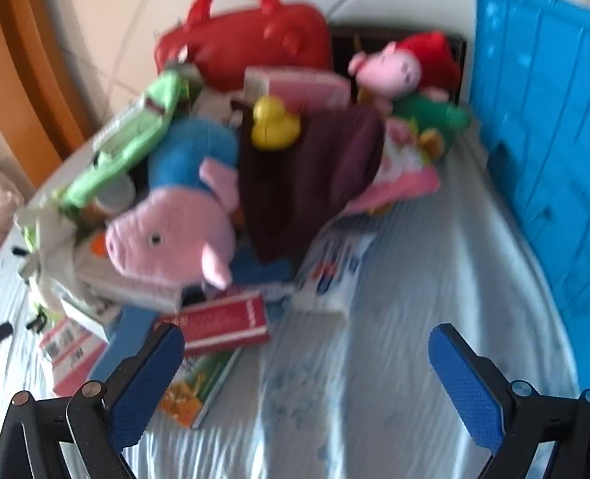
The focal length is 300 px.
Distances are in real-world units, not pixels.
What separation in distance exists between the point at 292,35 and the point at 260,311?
1.242ft

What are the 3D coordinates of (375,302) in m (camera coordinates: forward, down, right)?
(0.289, 0.065, 0.081)

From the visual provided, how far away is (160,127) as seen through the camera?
0.797ft

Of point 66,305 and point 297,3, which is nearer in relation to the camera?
point 66,305

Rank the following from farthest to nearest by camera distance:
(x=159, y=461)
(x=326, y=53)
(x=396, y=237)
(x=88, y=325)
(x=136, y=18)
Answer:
(x=136, y=18), (x=326, y=53), (x=396, y=237), (x=88, y=325), (x=159, y=461)

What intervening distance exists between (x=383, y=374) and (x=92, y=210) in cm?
33.3

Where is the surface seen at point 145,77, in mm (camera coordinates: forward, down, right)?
(661, -448, -418)

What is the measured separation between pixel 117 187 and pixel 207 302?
6.05 inches

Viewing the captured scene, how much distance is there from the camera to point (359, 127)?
25.7cm

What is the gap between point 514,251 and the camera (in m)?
0.287

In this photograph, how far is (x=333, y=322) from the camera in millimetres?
284

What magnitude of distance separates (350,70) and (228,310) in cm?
34.8

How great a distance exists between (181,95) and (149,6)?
519mm

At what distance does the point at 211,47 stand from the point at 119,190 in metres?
0.262

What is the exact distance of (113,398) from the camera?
0.204 feet

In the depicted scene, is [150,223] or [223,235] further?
[223,235]

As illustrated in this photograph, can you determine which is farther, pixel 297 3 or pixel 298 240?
pixel 297 3

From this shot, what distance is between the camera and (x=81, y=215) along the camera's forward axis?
0.264 m

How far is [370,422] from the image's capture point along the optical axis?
217 mm

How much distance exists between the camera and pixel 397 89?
1.105ft

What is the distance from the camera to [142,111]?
0.771 feet

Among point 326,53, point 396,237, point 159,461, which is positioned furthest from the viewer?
point 326,53

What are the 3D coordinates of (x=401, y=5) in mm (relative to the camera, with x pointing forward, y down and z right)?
(463, -507, 223)
